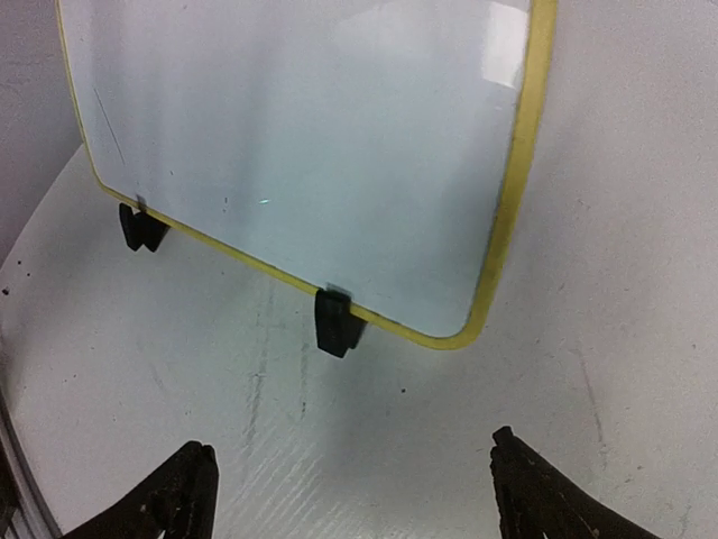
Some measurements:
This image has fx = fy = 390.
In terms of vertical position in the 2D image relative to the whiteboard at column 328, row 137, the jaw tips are further down.
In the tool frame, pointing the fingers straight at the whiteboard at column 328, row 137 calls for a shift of 9 mm to the left and 73 mm up.
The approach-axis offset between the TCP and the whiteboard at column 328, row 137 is 65 mm.
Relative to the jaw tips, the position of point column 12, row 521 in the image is lower.
